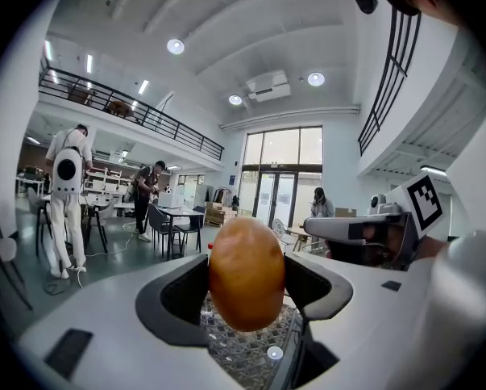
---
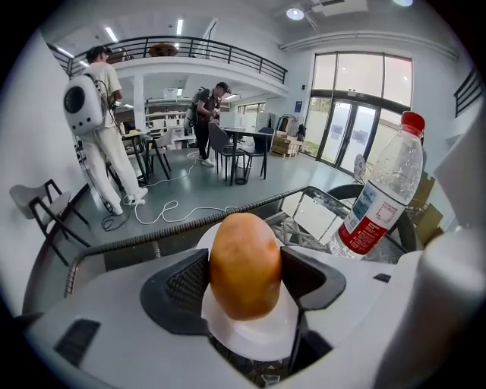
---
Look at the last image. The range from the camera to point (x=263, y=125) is 4.8m.
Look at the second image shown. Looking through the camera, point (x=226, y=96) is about 4.6m away.
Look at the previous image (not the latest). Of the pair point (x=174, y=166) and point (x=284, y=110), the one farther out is point (x=174, y=166).
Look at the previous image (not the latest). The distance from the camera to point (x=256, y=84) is 3.4m.
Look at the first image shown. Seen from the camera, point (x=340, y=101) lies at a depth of 3.1m.
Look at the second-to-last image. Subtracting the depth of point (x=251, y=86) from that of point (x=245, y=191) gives 1.9m.
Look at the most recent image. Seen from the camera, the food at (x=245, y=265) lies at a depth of 0.1m.
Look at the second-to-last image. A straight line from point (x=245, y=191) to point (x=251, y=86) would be 4.2m long.
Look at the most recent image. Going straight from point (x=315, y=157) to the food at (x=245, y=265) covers 4.8m.
